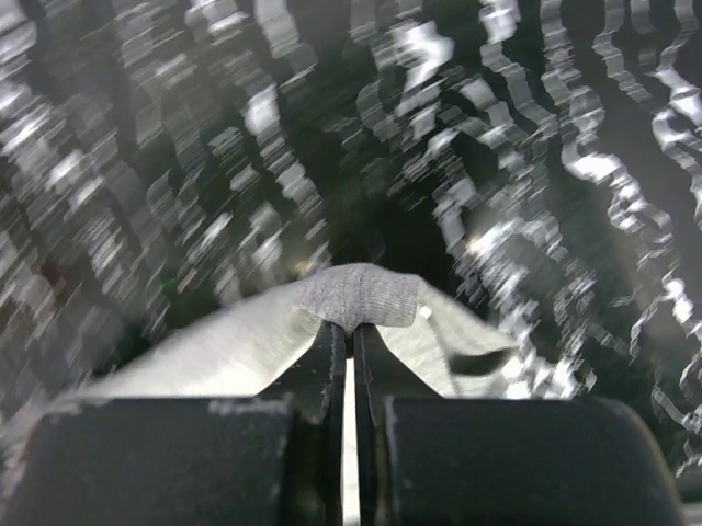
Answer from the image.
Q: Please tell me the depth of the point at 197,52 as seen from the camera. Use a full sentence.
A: The camera's distance to the point at 197,52 comes out to 32.2 centimetres.
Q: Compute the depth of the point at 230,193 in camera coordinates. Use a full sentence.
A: The distance between the lens and the point at 230,193 is 33.8 centimetres.
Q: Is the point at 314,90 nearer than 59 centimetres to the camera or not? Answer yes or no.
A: Yes.
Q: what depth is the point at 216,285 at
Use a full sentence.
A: Judging by eye, the point at 216,285 is 35.6 centimetres from the camera.
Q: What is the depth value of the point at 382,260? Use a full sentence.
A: The distance from the camera to the point at 382,260 is 32.3 centimetres.
